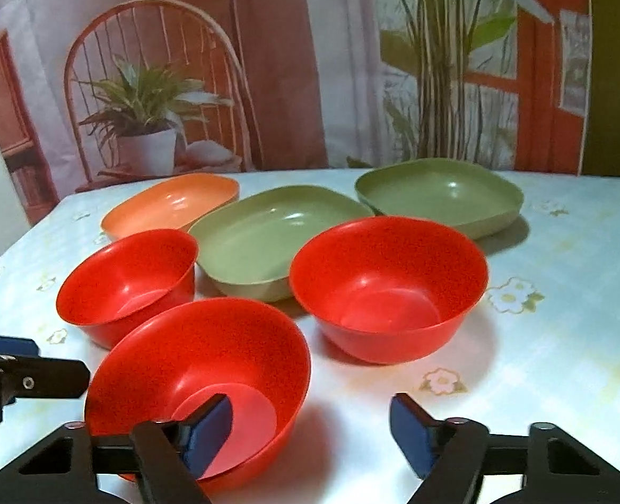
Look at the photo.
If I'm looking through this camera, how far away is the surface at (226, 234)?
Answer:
370 mm
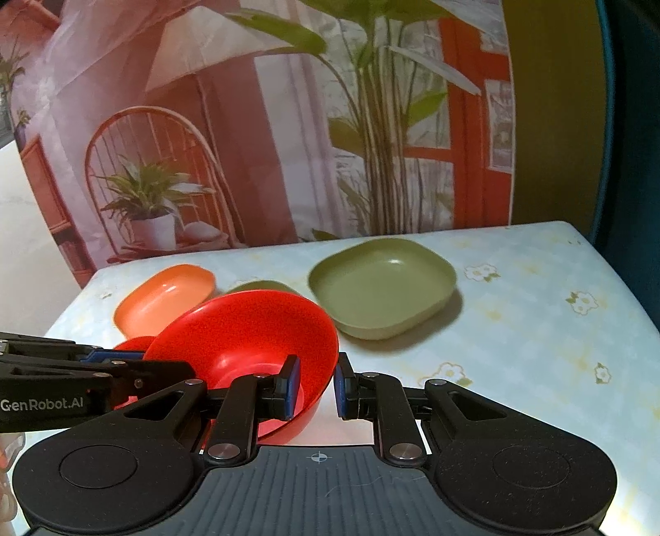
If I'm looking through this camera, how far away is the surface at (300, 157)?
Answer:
490 mm
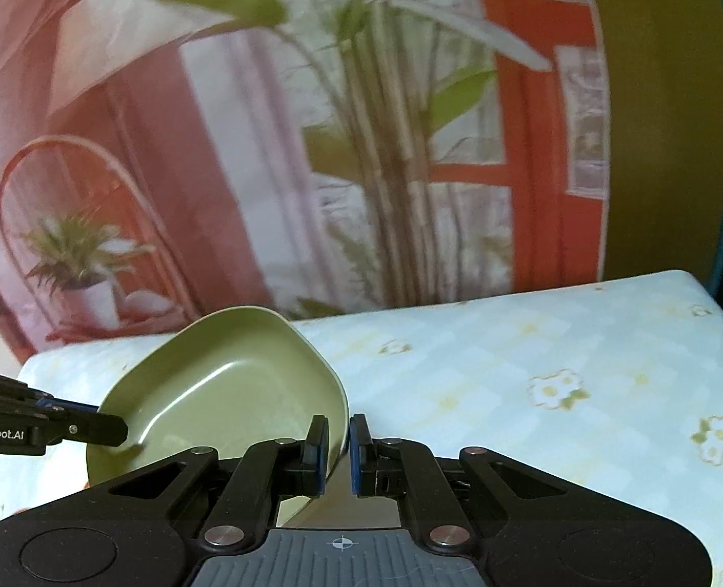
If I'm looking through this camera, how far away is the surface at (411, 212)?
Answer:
376 mm
